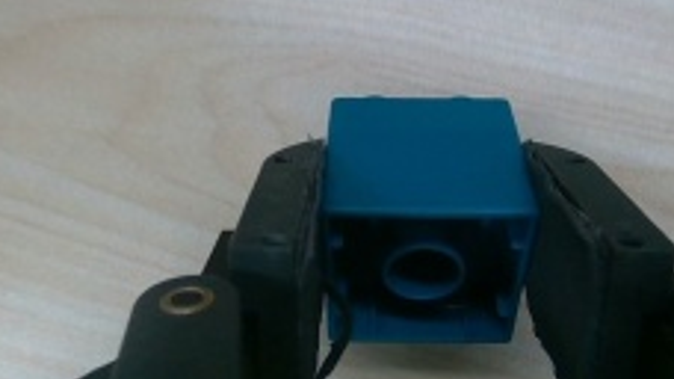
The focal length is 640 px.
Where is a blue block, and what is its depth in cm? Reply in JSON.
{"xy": [427, 199], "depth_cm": 8.9}
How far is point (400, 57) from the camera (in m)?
0.14
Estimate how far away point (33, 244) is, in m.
0.13
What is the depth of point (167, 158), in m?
0.13
